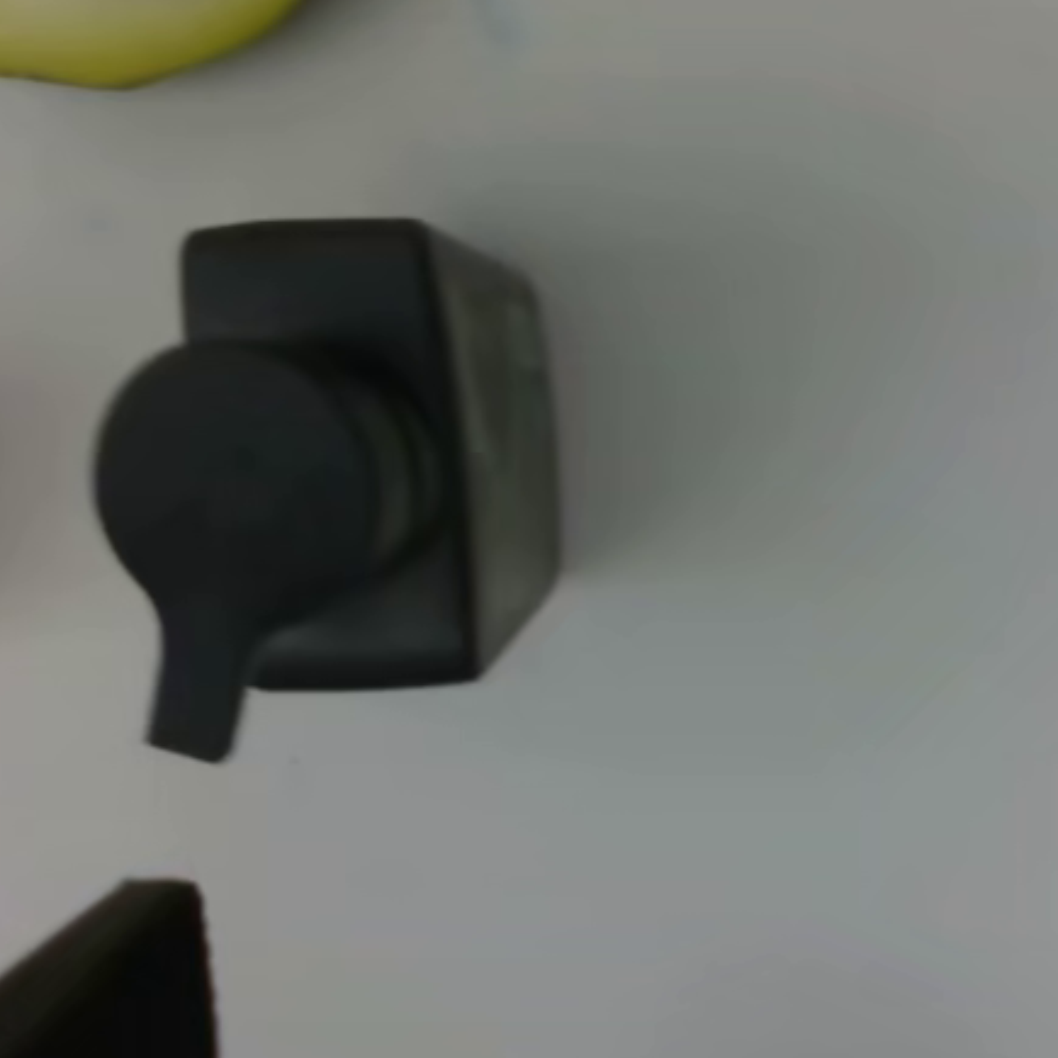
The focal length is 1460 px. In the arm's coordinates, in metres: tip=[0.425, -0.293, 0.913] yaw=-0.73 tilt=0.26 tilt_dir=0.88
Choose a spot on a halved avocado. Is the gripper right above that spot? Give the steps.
Halved avocado: pixel (81, 35)
Going straight down, the gripper lands at: (682, 612)
Offset right in the image ≈ -0.107 m
Offset up in the image ≈ 0.108 m
Image right, in the arm's axes = (cos(yaw), sin(yaw)) = (cos(-0.73), sin(-0.73)) = (0.745, -0.667)
Image up, in the arm's axes = (-sin(yaw), cos(yaw)) = (0.667, 0.745)
Move = offset right * image right + offset up * image up = -0.107 * (0.745, -0.667) + 0.108 * (0.667, 0.745) = (-0.008, 0.152) m
New position = tip + move = (0.425, -0.293) + (-0.008, 0.152) = (0.417, -0.141) m
Length of the move = sqrt((-0.008)^2 + 0.152^2) = 0.152 m
Lined up (within 0.02 m)? 0.152 >= 0.02, so no
